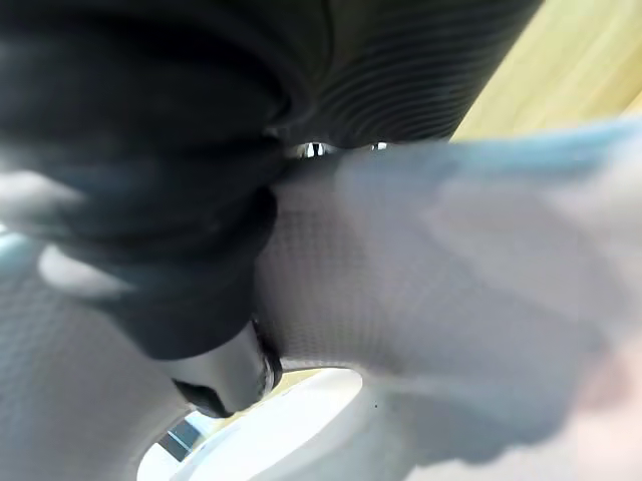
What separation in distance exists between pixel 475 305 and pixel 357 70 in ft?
0.180

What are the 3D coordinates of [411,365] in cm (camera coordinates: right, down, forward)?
(2.7, 3.0, 8.2)

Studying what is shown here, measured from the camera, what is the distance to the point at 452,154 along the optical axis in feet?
0.192

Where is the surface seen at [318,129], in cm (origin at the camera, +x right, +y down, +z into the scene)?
(0.1, -2.6, 6.3)

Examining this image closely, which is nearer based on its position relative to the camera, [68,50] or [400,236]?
[68,50]

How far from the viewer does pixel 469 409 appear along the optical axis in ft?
0.266

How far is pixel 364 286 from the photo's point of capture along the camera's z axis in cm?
7.2

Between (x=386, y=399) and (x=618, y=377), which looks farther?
(x=386, y=399)

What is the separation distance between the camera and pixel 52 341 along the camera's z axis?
0.177ft

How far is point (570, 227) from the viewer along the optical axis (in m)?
0.056

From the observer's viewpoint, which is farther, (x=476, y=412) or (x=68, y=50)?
(x=476, y=412)

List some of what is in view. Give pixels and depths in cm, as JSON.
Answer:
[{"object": "grey fabric", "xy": [431, 261], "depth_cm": 6.6}]

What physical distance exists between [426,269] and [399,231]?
0.011 metres

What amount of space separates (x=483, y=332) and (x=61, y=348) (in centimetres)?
8.8

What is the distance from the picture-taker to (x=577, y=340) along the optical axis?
66mm

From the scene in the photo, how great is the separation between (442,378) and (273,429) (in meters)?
0.052

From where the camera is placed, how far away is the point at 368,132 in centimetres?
6.7

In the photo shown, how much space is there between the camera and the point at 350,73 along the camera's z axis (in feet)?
0.173
